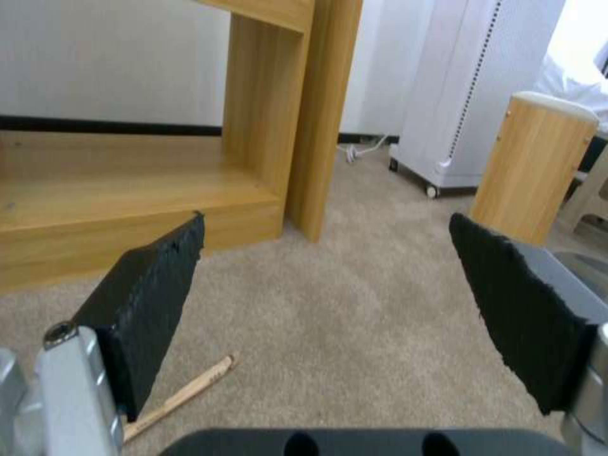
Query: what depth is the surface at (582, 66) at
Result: 186.5 cm
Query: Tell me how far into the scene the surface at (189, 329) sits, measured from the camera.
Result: 55.4 cm
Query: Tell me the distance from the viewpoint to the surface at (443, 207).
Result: 139.1 cm
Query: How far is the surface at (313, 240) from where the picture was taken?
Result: 88.0 cm
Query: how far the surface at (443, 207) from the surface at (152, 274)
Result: 147.1 cm
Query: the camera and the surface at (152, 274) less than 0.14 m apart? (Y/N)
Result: Y
